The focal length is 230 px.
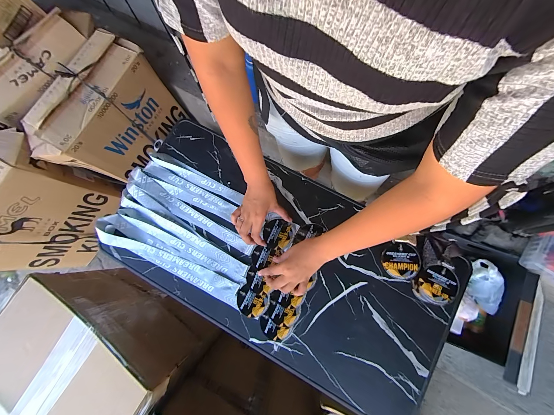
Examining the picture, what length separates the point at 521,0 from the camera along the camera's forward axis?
0.106 meters

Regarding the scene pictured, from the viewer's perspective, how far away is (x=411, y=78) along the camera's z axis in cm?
15.7

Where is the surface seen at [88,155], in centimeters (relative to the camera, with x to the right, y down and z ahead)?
(-71.0, -19.5, 87.5)

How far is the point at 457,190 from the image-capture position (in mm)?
258

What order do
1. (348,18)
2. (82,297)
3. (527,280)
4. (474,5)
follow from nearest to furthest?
(474,5)
(348,18)
(82,297)
(527,280)

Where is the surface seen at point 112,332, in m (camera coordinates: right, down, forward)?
(-0.351, 0.266, 0.496)

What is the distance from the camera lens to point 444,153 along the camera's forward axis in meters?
0.234

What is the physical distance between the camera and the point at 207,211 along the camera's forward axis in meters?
0.568

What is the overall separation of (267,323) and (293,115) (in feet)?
1.392

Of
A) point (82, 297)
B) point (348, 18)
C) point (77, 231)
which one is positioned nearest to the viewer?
point (348, 18)

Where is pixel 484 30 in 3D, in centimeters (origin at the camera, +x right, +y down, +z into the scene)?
(10.8, -9.2, 12.1)

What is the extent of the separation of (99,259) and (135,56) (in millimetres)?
1067

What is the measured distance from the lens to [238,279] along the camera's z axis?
53.0cm

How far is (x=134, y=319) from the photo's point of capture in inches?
22.35

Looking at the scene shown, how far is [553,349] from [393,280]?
3.042 ft

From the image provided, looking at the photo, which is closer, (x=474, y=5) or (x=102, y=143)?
(x=474, y=5)

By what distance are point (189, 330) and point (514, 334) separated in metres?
0.995

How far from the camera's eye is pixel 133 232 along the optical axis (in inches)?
22.05

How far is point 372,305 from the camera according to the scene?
1.663 ft

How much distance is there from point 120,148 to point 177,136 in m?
0.537

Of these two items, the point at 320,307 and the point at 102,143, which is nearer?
the point at 320,307

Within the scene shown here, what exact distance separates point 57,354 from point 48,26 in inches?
44.19
